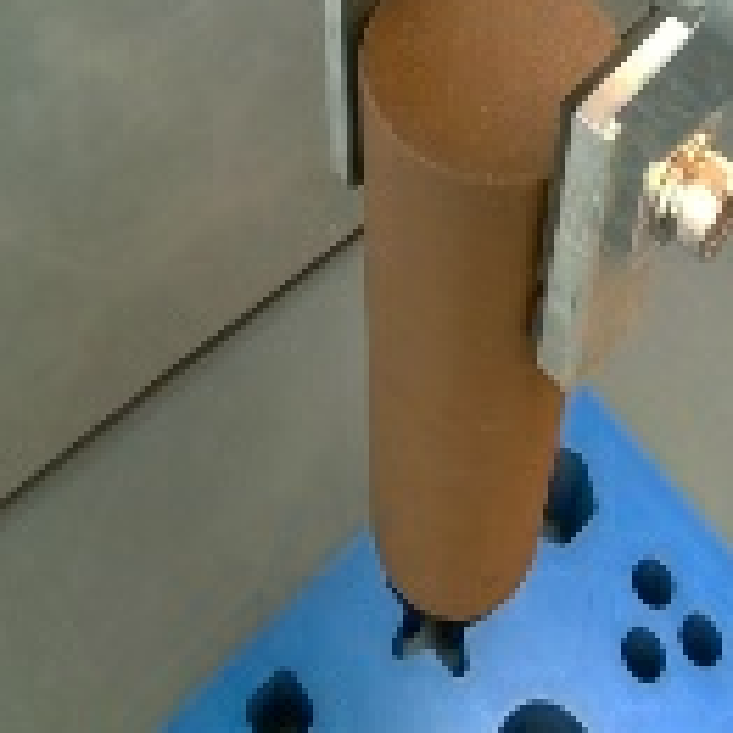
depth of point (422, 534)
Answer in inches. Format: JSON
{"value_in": 7.0}

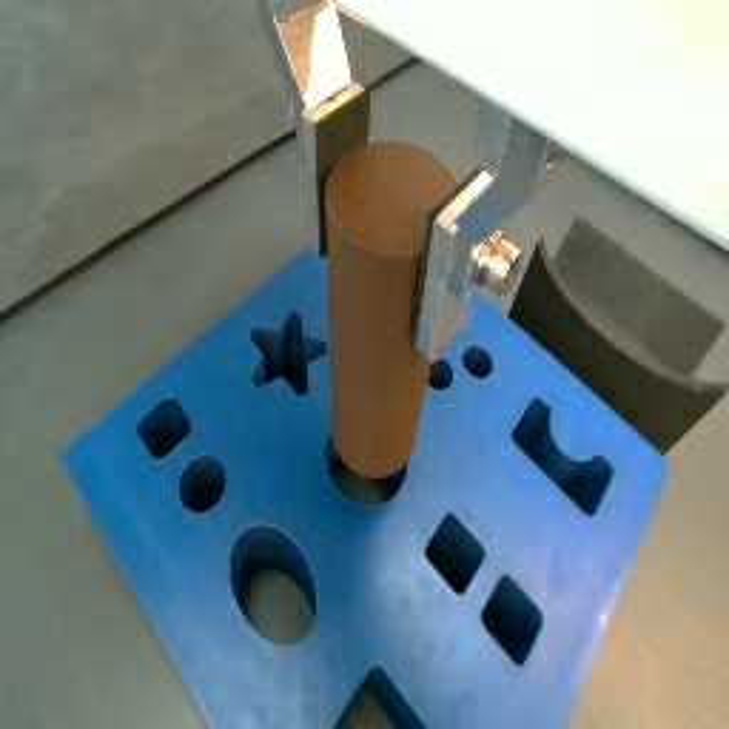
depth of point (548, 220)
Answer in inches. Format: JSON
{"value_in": 16.8}

